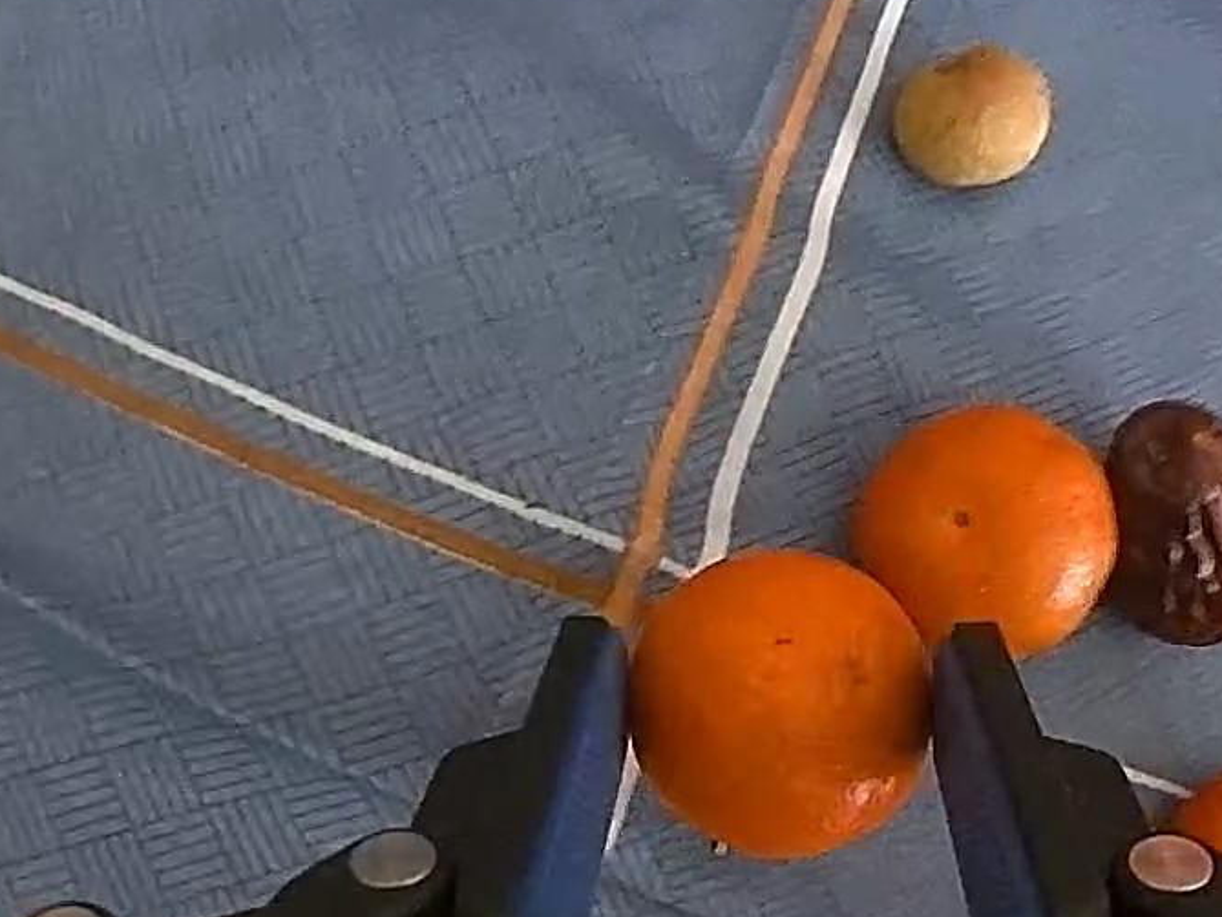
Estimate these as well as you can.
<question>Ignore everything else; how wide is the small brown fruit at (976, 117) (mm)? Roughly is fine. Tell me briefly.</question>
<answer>About 28 mm across.</answer>
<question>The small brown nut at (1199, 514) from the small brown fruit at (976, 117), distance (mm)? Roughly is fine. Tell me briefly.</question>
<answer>Just about 73 mm.</answer>
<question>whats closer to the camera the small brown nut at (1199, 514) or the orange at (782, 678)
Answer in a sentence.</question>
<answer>That's the orange.</answer>
